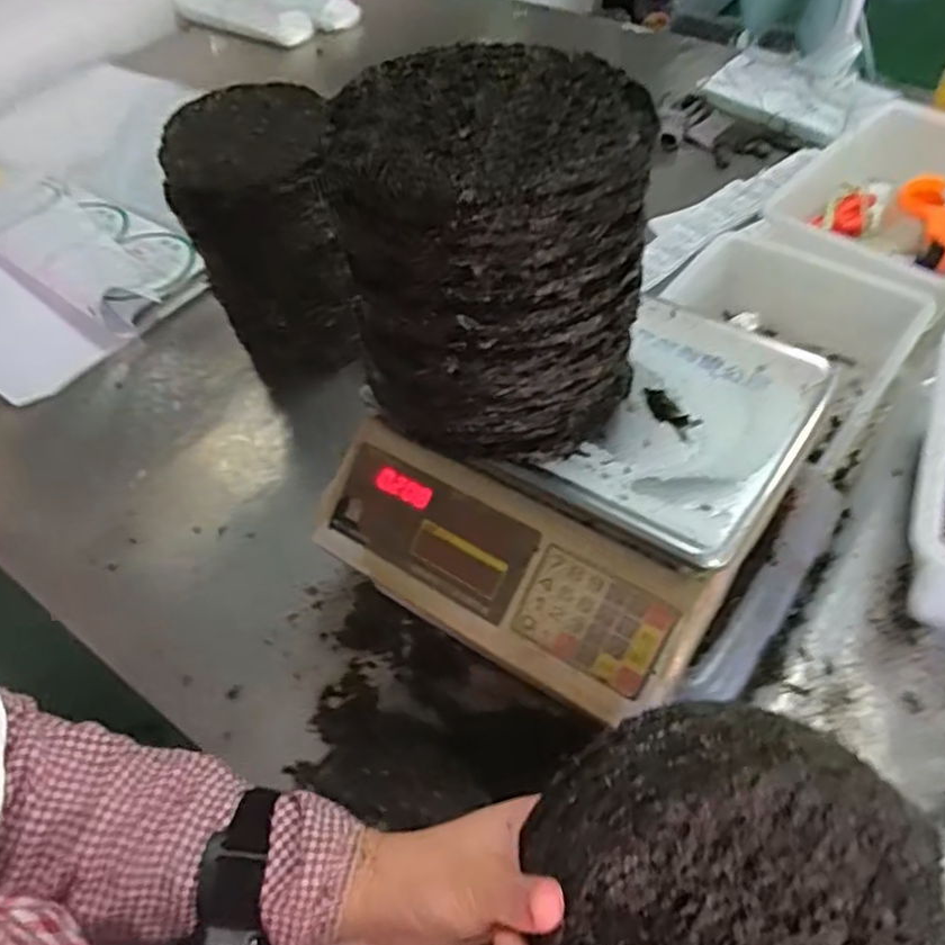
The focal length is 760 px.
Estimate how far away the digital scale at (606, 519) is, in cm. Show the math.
Edge pixels: (666, 301), (471, 649)
True size ~ 32.9 cm
Size in the image = sqrt((666 - 471)**2 + (649 - 301)**2) = 399 px
Distance = focal length * true size / size in the image = 760 * 32.9 / 399 = 62.7 cm
